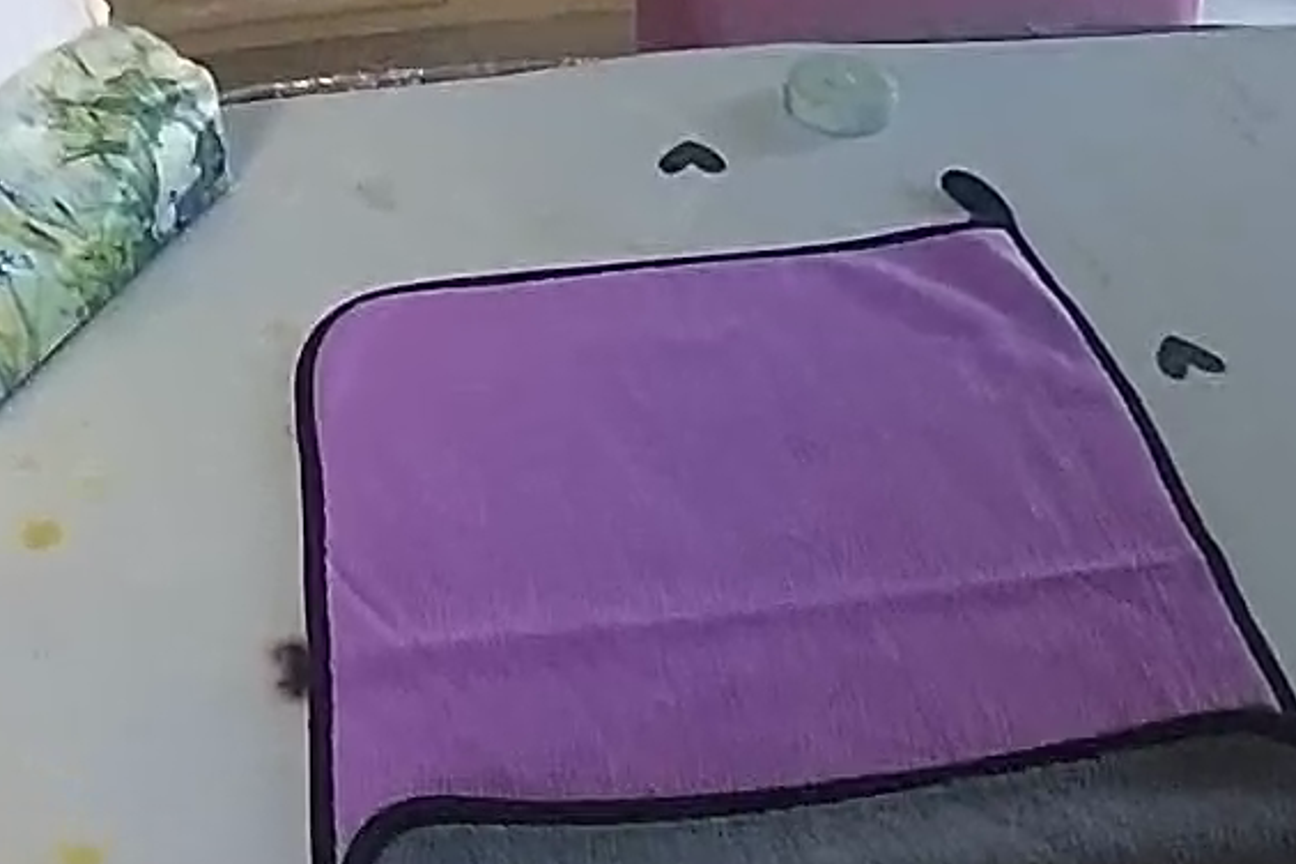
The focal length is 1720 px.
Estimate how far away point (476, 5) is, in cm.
225.7
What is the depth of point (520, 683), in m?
0.507
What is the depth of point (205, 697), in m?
0.510
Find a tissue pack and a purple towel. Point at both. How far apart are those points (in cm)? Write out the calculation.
Tissue pack: at (51, 194), depth ~ 59.6 cm
Purple towel: at (766, 607), depth ~ 52.7 cm
Offset in the image plane ~ 29.0 cm
Depth offset = 59.6 - 52.7 = 6.9 cm
Distance = sqrt(offset in the image plane**2 + depth offset**2) = sqrt(29.0**2 + 6.9**2) = 29.8 cm
